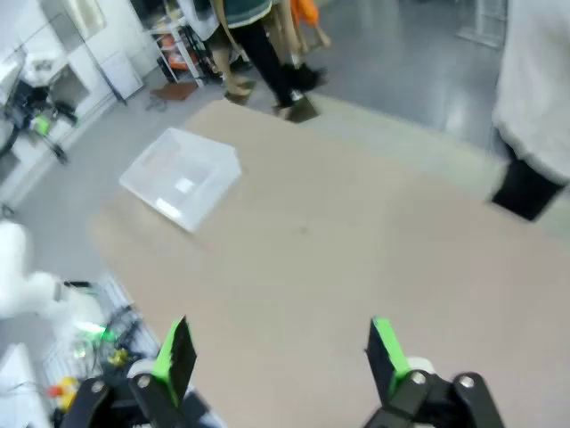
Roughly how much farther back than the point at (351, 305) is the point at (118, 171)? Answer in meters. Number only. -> 1.98
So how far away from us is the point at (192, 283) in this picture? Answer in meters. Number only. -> 0.63
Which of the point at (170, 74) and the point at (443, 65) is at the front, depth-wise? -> point at (443, 65)
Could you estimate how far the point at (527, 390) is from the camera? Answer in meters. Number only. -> 0.34
